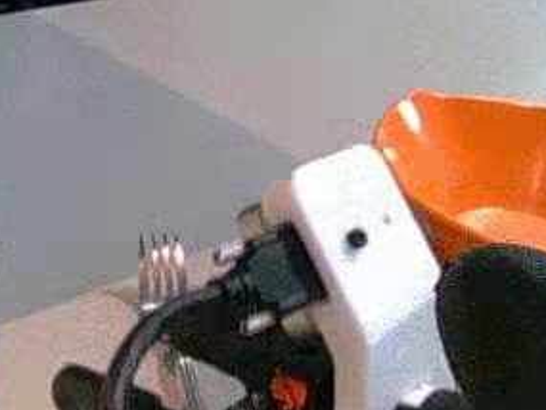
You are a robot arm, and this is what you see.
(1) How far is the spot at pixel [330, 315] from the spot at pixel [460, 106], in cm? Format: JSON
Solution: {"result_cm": 32.1}
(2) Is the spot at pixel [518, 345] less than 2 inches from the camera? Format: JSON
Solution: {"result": false}
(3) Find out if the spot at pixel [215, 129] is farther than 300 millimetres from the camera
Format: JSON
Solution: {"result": true}
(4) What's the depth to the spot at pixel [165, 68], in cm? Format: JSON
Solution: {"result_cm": 65.0}
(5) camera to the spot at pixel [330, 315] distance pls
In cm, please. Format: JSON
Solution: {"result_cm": 20.1}
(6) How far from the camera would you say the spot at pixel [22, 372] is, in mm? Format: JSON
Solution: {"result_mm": 323}
